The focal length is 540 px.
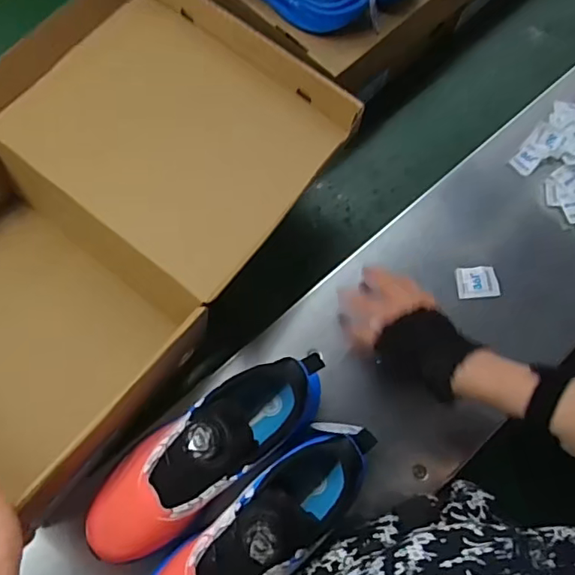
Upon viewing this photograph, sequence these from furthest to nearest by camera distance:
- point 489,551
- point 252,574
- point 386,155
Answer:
point 386,155 > point 252,574 > point 489,551

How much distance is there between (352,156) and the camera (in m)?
0.697

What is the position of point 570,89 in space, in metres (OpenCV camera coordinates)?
(0.353, -0.246, 0.679)

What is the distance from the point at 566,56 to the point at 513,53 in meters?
0.064

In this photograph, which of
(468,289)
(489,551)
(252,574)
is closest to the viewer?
(489,551)

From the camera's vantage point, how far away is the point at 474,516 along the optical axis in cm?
45.6

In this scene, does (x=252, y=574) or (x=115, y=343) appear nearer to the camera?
(x=252, y=574)

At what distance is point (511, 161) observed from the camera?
2.137 ft

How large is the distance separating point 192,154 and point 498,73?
42.4 centimetres

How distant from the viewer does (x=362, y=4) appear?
56.0 cm

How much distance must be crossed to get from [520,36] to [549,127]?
17.6 centimetres

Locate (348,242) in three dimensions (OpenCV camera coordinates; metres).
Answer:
(0.074, -0.054, 0.656)

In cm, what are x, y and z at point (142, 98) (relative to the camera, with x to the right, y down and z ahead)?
(-16.2, -21.0, 60.6)

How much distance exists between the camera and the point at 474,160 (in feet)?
2.153

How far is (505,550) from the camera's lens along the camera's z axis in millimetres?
255

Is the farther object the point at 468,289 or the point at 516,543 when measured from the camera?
the point at 468,289

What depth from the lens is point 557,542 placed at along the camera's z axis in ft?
0.838

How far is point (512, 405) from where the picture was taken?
0.438 m

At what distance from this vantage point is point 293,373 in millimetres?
459

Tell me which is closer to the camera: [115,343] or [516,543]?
[516,543]

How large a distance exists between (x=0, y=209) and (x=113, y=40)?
23.0 cm

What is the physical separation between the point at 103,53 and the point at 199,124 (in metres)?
0.130

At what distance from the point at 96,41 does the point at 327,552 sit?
557 mm
